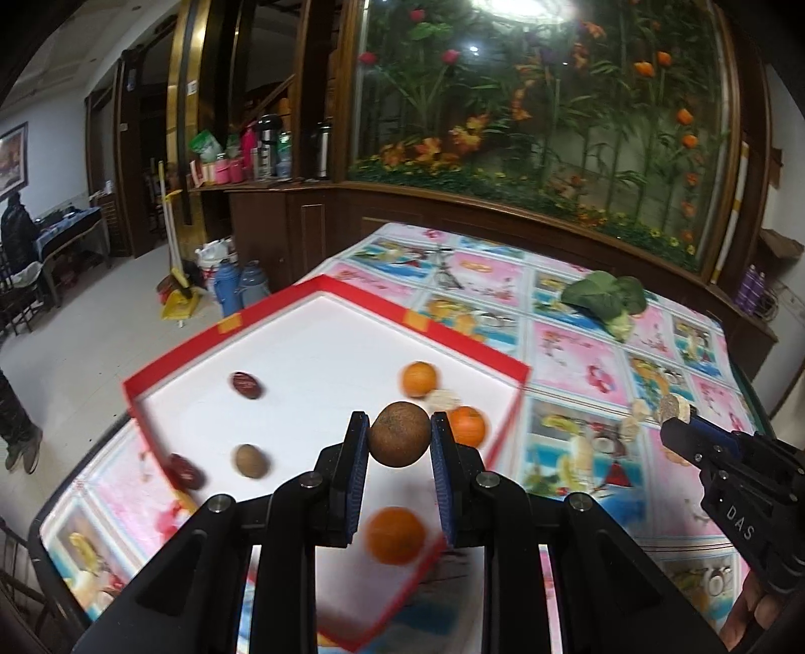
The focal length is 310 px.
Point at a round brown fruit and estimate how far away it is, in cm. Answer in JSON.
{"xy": [400, 434], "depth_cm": 10.6}
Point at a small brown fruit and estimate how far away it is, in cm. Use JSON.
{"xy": [249, 459], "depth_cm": 16.6}
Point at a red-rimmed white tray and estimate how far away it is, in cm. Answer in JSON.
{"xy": [322, 347], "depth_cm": 28.7}
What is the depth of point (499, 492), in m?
0.07
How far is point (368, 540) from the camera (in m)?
0.14
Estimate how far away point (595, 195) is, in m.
0.98
